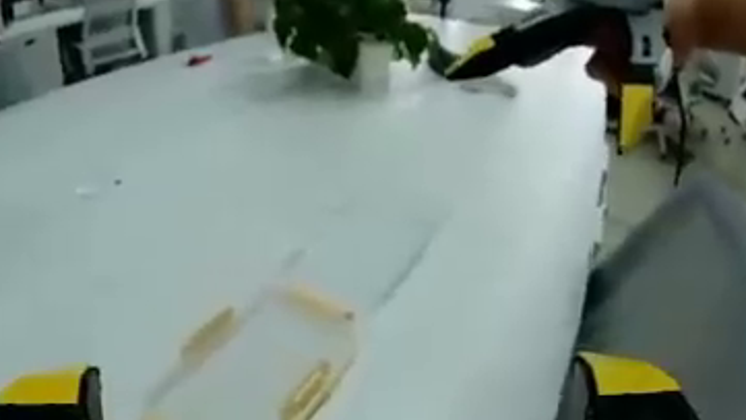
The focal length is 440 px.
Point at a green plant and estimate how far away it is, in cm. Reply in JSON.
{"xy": [333, 3], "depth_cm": 83.4}
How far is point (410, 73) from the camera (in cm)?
111.5
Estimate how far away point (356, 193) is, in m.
0.577
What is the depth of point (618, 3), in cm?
27.0
